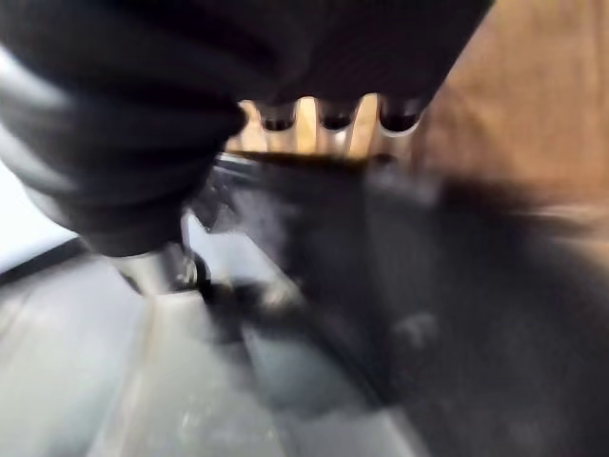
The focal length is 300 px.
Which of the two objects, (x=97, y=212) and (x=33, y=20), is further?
(x=97, y=212)

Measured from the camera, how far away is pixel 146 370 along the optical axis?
0.443 feet

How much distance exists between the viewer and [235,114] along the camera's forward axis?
0.063 meters

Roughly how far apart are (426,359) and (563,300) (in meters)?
0.055

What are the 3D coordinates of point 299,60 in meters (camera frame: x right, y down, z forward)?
(0.002, -0.037, 0.062)

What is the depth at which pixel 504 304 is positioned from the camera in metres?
0.115

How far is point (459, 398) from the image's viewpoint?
9.5cm

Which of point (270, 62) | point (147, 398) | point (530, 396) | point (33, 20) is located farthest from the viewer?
point (147, 398)

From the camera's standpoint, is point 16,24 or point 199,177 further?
point 199,177

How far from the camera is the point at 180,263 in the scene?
10.1cm

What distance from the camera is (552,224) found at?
129mm

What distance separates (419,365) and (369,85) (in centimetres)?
9.1

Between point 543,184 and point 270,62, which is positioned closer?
point 270,62

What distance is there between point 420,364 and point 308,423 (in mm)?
44

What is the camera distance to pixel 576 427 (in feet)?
0.275

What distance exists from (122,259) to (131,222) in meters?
0.019

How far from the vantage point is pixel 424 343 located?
0.111m

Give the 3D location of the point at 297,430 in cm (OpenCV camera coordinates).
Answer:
(0.2, 6.5, 10.4)

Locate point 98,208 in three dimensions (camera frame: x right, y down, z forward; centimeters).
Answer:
(-4.1, -0.7, 6.5)

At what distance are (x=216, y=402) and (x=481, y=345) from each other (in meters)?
0.099

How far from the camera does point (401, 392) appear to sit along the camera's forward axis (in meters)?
0.102

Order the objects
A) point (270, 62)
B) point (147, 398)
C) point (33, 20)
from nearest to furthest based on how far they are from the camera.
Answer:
point (33, 20), point (270, 62), point (147, 398)

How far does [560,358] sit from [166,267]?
0.431 ft
